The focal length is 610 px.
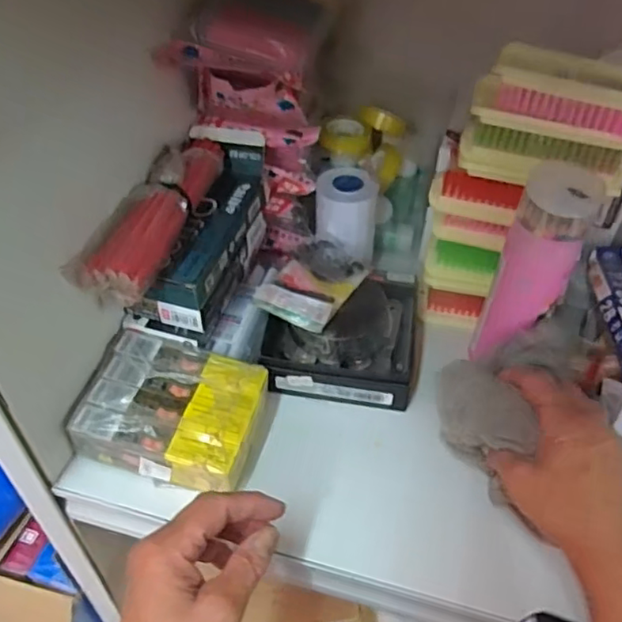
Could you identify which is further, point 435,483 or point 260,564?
point 435,483

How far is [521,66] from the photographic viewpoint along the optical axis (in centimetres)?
47.6

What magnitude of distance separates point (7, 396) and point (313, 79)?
1.241 ft

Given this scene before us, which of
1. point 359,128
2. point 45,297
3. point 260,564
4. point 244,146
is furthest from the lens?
point 359,128

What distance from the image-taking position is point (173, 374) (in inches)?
19.53

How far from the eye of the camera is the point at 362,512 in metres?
0.471

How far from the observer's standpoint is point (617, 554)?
0.342 m

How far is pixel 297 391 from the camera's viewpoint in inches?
20.83

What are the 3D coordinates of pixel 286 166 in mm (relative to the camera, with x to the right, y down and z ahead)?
(-23, -140, 593)

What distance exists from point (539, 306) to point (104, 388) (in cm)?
35.4

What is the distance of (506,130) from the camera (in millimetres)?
482

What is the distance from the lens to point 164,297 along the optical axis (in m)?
0.491

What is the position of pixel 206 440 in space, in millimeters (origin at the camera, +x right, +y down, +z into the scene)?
(-77, 96, 454)

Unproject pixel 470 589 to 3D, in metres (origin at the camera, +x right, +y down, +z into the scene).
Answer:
(0.111, 0.193, 0.425)

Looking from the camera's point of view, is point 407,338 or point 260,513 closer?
point 260,513

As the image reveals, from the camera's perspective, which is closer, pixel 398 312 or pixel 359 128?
pixel 398 312

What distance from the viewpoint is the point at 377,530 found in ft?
1.510

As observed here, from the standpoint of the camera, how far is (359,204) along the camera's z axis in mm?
576

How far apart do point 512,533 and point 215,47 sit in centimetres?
44.5

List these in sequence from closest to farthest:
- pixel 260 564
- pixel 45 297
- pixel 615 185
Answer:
pixel 260 564, pixel 45 297, pixel 615 185

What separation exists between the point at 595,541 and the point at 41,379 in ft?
1.248

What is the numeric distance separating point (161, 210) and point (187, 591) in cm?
28.0

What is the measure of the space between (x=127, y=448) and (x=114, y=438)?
0.53 inches
